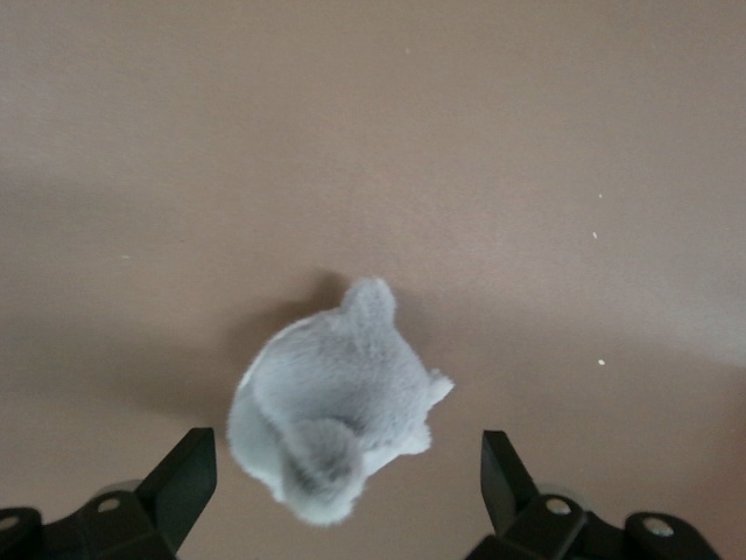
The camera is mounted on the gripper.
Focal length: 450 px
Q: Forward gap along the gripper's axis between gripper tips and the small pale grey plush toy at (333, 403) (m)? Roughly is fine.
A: 0.02
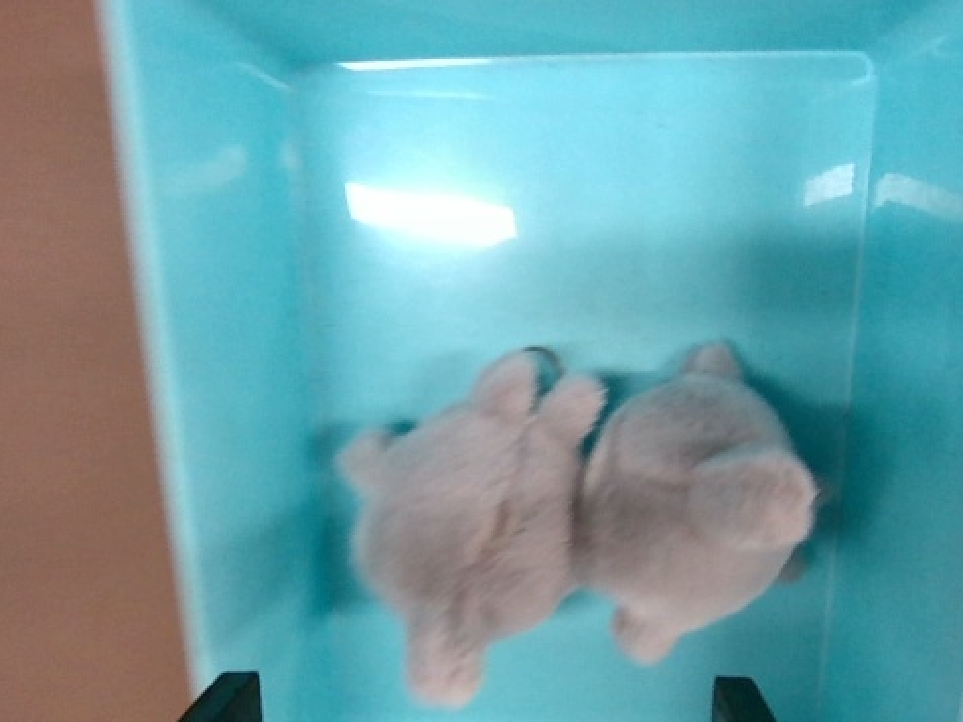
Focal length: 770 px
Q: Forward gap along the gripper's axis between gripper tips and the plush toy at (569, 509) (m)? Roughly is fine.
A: 0.10
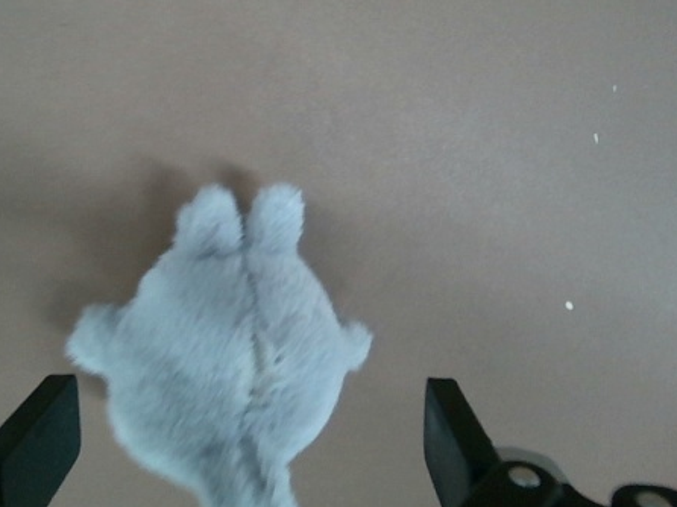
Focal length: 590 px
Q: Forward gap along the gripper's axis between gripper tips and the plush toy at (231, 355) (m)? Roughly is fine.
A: 0.03
